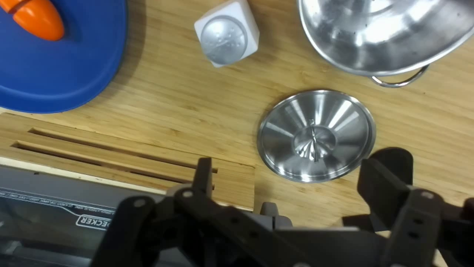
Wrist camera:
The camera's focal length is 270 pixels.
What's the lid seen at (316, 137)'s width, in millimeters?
Probably around 121 mm.
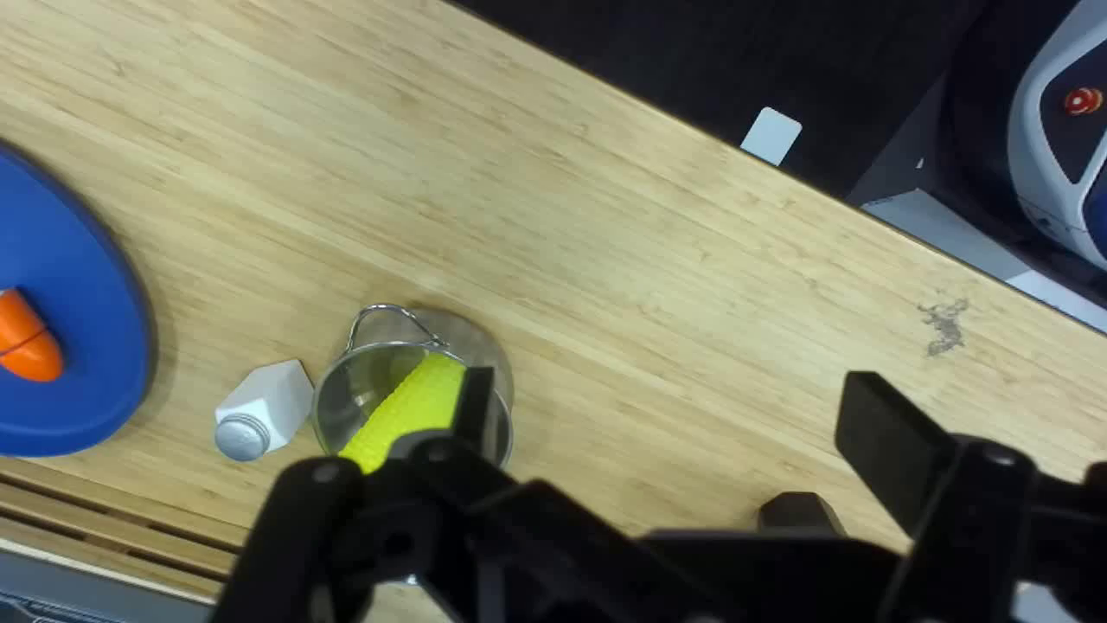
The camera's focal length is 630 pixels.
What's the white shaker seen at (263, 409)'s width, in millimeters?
Probably around 48 mm.
